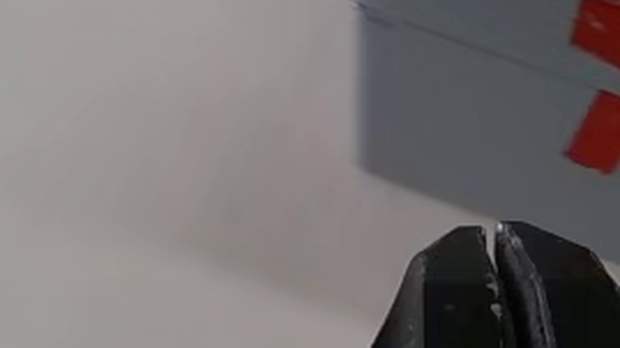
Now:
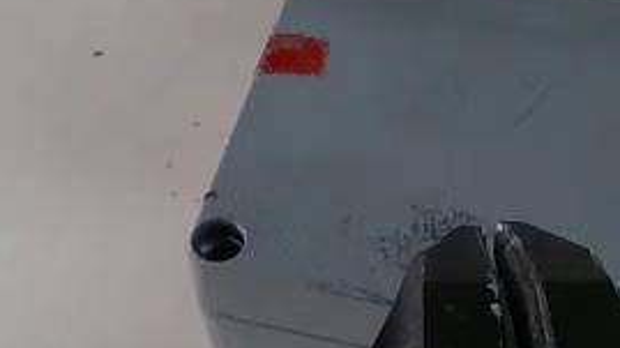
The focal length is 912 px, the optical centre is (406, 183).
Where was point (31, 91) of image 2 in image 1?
out of view
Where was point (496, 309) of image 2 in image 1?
on the gripper
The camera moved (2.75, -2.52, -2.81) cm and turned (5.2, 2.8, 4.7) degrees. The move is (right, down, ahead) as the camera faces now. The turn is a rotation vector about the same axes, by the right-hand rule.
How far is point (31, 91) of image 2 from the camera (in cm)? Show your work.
Same point in image 1: out of view, so can't triangulate
Depth by eye ≈ 22.3 cm
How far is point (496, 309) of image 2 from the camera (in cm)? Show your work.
Same point in image 1: it moves with the camera, so can't triangulate
Depth by eye ≈ 7.4 cm
